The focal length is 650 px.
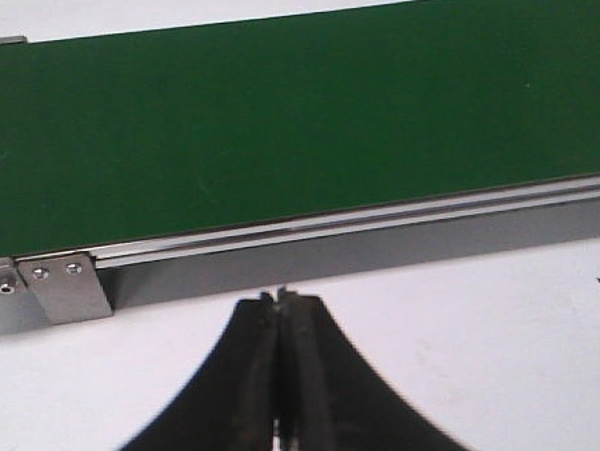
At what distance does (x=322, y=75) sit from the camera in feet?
1.25

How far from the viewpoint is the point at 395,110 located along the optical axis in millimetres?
367

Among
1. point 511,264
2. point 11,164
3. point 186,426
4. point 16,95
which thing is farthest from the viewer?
point 511,264

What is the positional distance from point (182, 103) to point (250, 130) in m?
0.04

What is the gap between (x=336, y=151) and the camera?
35.0cm

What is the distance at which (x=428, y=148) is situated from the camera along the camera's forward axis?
353mm

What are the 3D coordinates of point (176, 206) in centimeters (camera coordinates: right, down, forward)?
(-6.2, -1.0, 32.8)

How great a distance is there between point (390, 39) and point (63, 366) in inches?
10.48

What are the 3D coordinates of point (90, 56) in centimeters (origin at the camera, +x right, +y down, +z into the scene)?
(-12.5, -10.0, 38.1)

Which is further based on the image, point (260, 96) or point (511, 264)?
point (511, 264)

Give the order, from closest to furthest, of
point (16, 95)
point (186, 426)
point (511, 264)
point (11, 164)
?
point (186, 426) < point (11, 164) < point (16, 95) < point (511, 264)

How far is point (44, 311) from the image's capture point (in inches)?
14.47

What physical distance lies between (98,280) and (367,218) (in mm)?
141

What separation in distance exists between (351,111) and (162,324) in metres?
0.16

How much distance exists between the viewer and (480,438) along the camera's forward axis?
34.5 centimetres

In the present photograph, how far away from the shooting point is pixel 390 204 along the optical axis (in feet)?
1.10

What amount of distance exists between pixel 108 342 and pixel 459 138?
0.22 metres

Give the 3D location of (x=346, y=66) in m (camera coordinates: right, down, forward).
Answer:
(0.027, -0.094, 0.384)

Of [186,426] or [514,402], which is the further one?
[514,402]

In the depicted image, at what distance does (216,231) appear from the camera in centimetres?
32.2

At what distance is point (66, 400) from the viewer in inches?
13.46

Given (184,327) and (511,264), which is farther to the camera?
(511,264)

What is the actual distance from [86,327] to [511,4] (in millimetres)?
325
